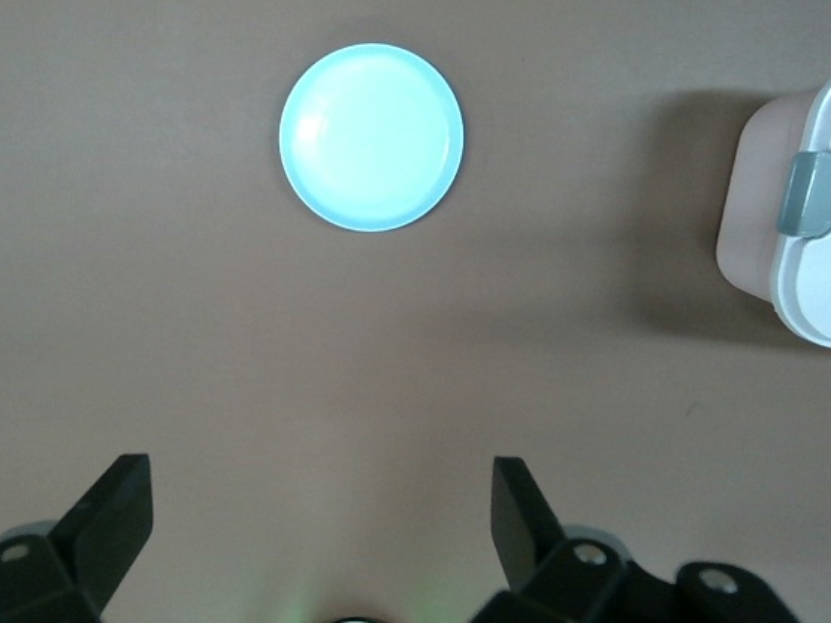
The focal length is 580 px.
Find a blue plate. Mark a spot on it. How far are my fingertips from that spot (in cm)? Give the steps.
Where the fingertips would meet: pixel (321, 489), depth ≈ 16.4 cm
Blue plate: pixel (371, 126), depth ≈ 59.1 cm
Ahead = object depth - fingertip depth = 59.1 - 16.4 = 42.7 cm
Right of the fingertips ≈ 2.4 cm
Down from the fingertips ≈ -21.0 cm
Distance = √(ahead² + right² + down²) = √(42.7² + 2.4² + (-21.0)²) = 47.6 cm
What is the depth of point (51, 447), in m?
0.675
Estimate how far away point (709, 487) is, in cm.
65.0
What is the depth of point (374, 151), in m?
0.596
